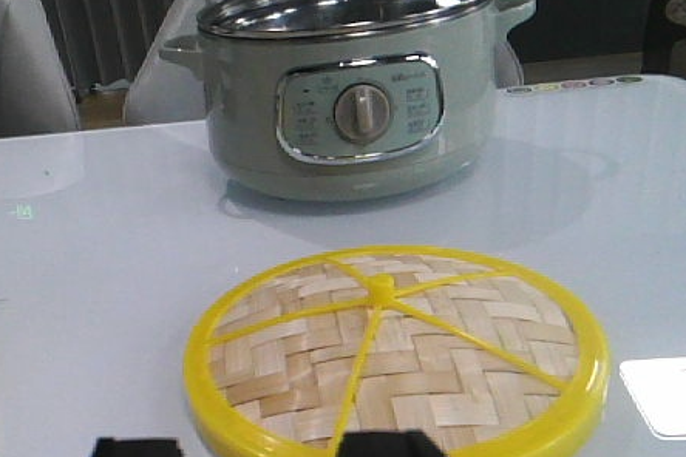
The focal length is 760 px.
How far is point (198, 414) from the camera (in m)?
0.380
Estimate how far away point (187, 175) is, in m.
0.727
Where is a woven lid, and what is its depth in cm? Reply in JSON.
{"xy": [456, 346], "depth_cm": 37.3}
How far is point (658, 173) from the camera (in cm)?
60.3
